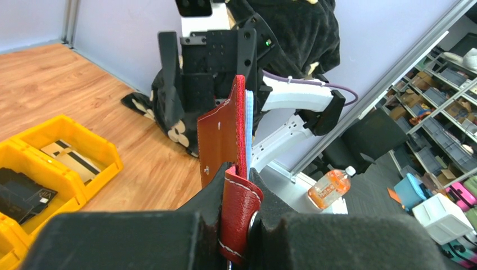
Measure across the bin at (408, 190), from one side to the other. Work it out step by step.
Actual size ≈ 34.2 cm
Edges: (399, 197), (419, 184)
Size in the image = √((419 − 399)² + (197 − 184)²) = 24 px
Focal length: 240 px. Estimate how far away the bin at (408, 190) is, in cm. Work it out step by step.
Distance = focal length × actual size / size in the image = 240 × 34.2 / 24 = 342.0 cm
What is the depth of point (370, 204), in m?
3.119
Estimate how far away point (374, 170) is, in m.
4.019
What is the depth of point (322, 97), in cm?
51.6
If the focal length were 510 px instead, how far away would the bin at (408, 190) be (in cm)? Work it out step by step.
Distance = focal length × actual size / size in the image = 510 × 34.2 / 24 = 726.8 cm
